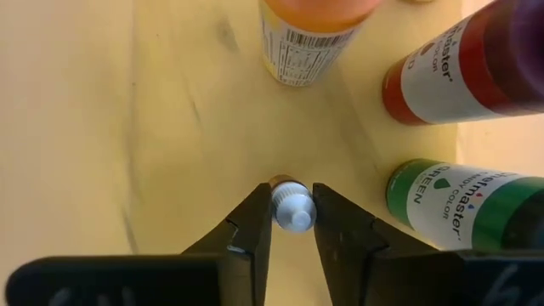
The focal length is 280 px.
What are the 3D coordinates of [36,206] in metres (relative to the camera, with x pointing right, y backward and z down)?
(-0.119, -0.138, 0.029)

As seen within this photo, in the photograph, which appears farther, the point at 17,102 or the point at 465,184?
the point at 17,102

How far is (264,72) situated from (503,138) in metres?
0.12

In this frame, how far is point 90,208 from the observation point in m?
0.14

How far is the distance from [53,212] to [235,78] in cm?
11.4

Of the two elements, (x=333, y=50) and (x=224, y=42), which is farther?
(x=224, y=42)

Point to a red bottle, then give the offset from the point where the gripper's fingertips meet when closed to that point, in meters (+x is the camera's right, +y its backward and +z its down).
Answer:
(460, 76), offset (0.046, 0.028, -0.040)

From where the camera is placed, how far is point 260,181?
5.42 inches

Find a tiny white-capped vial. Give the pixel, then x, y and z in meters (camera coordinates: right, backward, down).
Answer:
(292, 206), at (0.008, -0.096, 0.020)

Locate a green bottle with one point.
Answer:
(460, 200)

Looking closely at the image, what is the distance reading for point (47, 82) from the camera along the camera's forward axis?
0.448 ft

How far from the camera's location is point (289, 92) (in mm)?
136

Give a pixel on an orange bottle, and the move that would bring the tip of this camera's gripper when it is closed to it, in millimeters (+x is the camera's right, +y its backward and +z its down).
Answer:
(310,34), offset (0, 41, -47)

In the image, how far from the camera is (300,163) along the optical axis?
13.7cm

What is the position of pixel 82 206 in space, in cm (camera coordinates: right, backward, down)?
(-9.5, -13.8, 2.8)

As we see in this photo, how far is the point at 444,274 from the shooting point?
0.133ft

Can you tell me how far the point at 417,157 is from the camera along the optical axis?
137 mm

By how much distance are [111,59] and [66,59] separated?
0.02m

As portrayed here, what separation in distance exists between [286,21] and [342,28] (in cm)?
1.3

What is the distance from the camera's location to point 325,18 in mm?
61
